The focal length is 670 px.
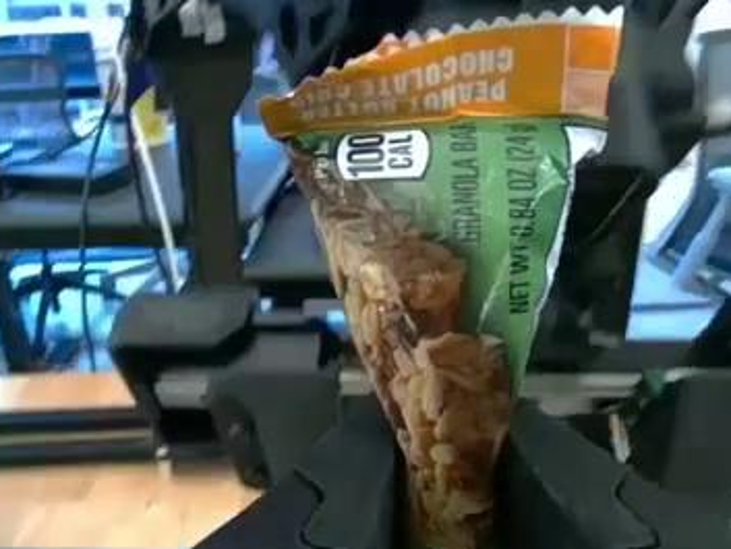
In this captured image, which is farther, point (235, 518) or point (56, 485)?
point (56, 485)

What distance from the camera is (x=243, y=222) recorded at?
54.5 centimetres

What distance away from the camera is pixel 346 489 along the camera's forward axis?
2.70 inches

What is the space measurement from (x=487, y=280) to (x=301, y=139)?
30 mm

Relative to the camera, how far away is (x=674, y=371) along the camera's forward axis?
17.6cm

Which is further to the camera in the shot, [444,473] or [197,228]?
[197,228]

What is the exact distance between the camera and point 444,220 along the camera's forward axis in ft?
0.264

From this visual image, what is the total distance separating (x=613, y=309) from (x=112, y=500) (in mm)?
539

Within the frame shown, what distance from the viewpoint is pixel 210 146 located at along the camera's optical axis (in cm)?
50.3

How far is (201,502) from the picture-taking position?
59.0 centimetres

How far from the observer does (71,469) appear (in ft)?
2.070

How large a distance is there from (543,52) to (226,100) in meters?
0.439

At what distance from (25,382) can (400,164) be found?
2.592 feet

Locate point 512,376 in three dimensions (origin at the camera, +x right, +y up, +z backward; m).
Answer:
(0.018, -0.012, -0.081)

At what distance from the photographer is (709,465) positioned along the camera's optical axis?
0.547 feet

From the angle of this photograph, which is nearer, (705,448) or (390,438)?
(390,438)

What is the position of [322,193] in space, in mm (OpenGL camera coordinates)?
(-6, 10, -86)

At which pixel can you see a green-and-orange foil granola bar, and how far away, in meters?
(452, 228), 0.080 meters
